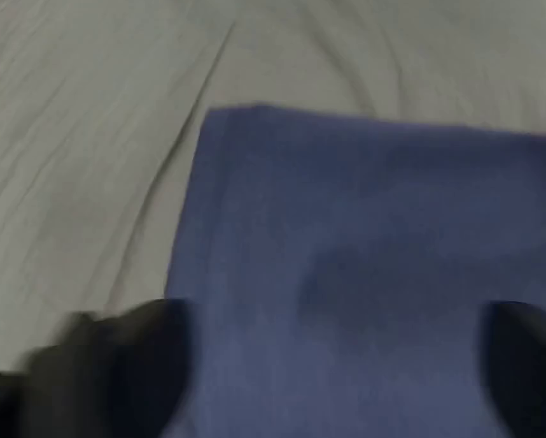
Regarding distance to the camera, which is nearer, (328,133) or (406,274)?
(406,274)

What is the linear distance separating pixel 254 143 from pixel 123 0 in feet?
0.640

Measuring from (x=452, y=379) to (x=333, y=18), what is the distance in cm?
23.3

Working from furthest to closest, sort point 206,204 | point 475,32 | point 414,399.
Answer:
point 475,32, point 206,204, point 414,399

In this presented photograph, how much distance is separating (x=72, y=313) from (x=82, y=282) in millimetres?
17

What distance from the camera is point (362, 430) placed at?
0.137 m

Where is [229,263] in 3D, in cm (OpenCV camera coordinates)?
(-2.0, 2.1, 16.9)

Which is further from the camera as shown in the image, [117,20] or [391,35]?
[117,20]

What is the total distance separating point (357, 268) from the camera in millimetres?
162

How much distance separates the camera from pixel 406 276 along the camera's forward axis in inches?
6.21

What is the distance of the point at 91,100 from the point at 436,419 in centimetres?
26.2

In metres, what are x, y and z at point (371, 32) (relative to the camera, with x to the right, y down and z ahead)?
(0.066, -0.127, 0.216)

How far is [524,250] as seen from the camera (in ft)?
0.507

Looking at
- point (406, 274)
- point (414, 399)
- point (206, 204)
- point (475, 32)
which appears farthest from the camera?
point (475, 32)

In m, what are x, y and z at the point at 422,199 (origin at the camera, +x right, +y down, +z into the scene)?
(0.073, -0.008, 0.169)

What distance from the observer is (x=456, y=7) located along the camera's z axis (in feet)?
0.728

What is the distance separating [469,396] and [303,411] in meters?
0.072

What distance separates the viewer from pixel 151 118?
0.671 ft

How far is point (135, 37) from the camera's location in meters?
0.234

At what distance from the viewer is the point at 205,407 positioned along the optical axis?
147 mm

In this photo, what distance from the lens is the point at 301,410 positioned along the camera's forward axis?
0.468 ft

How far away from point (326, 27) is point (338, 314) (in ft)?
0.607

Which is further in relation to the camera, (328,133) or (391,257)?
(328,133)
